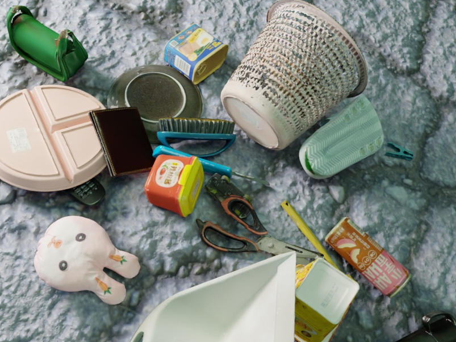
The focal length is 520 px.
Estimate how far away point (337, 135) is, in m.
0.921
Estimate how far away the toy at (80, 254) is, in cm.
81.8
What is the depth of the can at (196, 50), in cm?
100.9
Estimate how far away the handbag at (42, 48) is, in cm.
93.6
